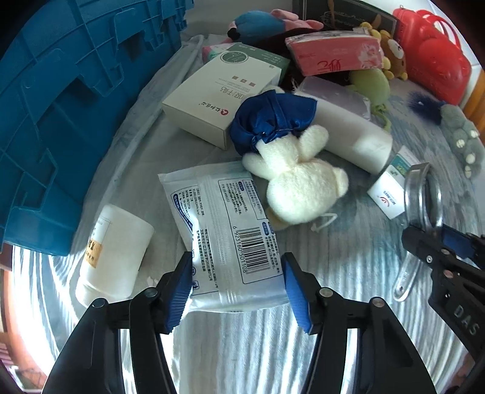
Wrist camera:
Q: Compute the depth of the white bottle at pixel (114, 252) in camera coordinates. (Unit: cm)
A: 10.5cm
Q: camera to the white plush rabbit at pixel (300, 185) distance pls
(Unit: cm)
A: 10.9cm
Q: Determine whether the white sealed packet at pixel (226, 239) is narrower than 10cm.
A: yes
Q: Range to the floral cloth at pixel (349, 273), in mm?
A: 118mm
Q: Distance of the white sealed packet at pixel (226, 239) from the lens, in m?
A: 0.108m
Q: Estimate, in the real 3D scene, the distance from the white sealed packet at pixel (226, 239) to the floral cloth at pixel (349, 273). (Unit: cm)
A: 9.7cm
